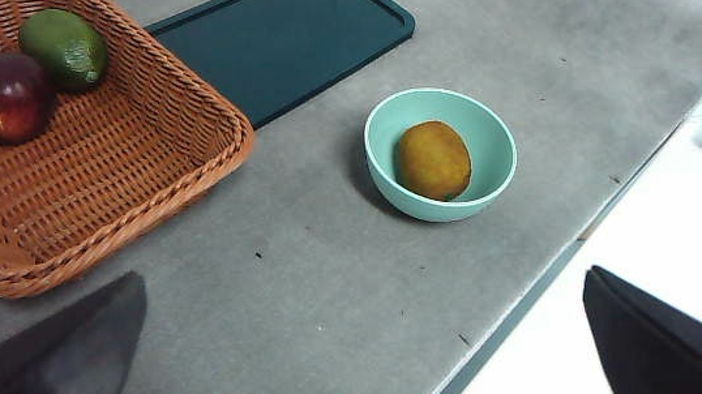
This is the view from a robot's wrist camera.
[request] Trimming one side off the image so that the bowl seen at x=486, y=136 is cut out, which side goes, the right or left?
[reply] right
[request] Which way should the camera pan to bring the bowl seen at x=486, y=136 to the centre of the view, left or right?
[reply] right
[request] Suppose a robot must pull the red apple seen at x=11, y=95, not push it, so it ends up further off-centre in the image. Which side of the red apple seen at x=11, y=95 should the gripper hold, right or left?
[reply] left
